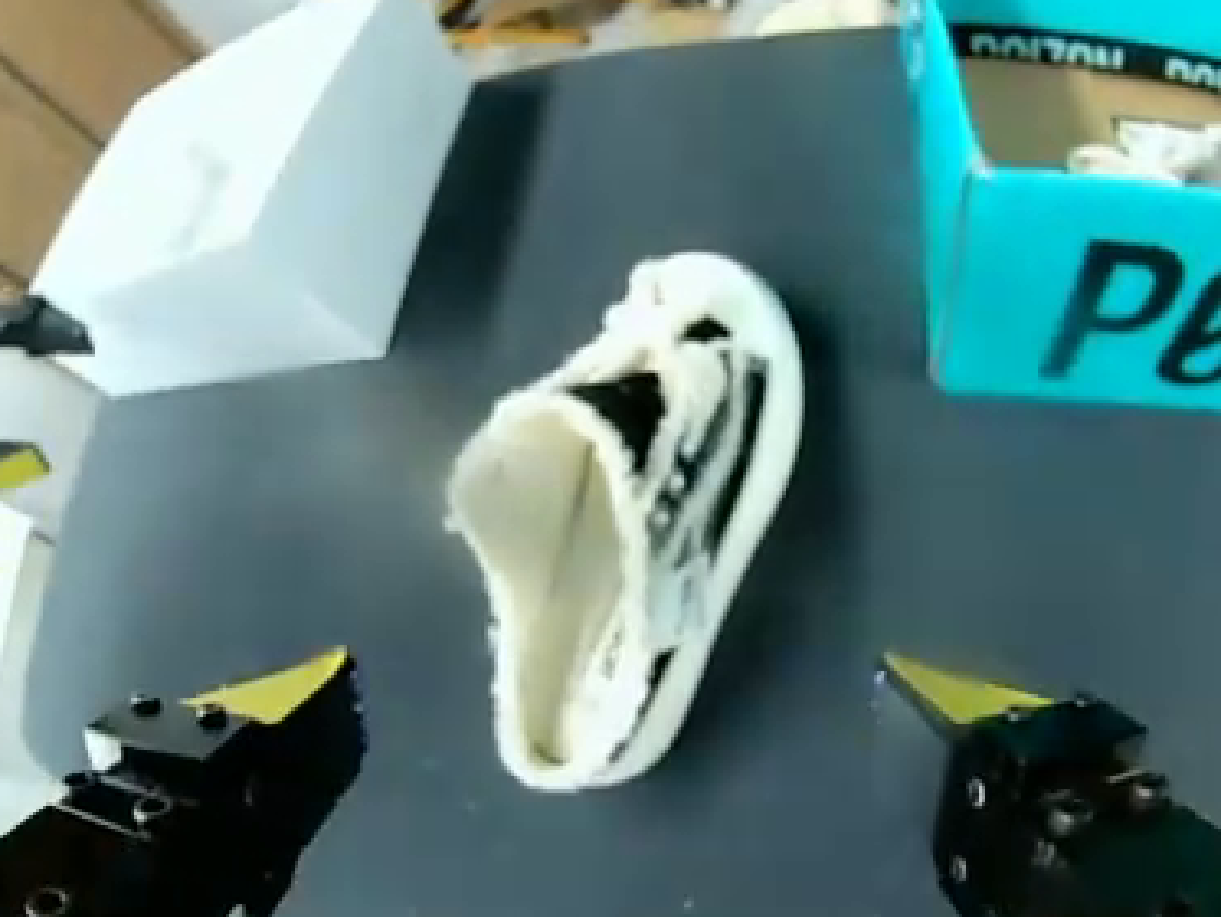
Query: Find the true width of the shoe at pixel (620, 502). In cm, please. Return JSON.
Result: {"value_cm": 13.5}
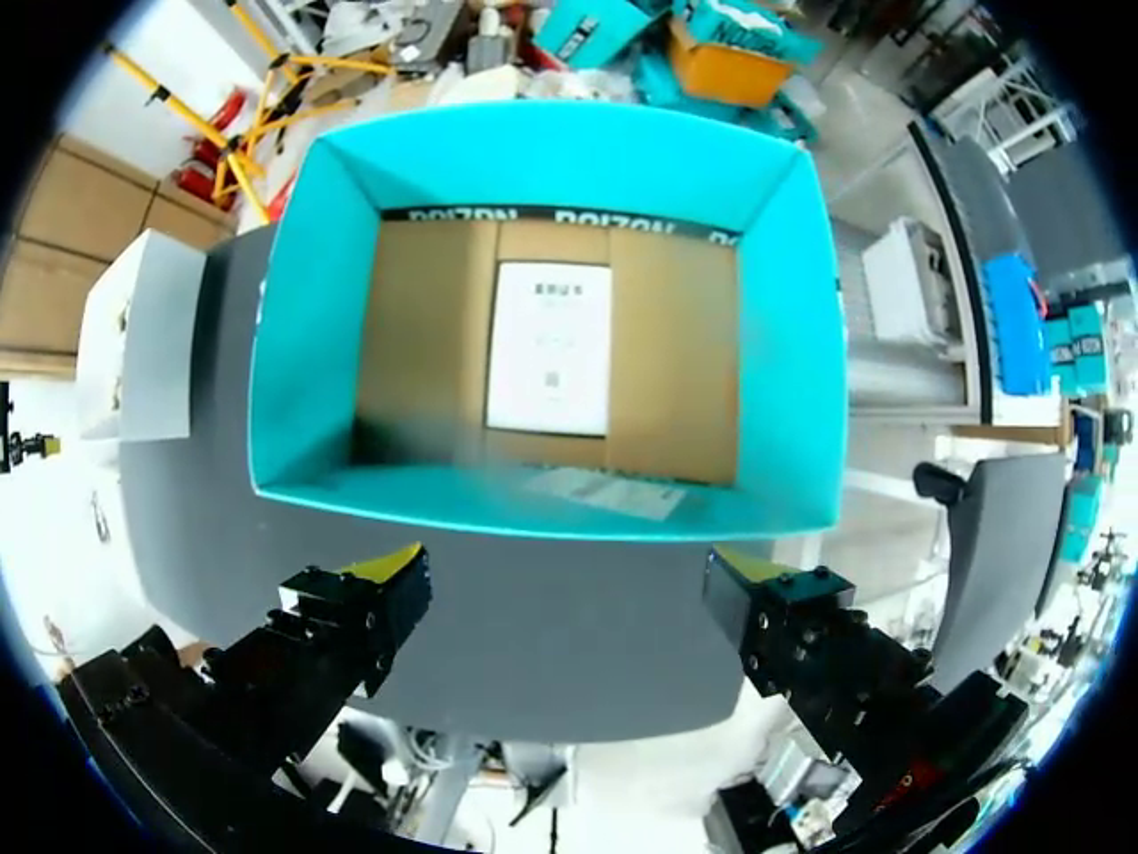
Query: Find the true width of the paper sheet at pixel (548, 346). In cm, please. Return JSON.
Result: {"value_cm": 11.1}
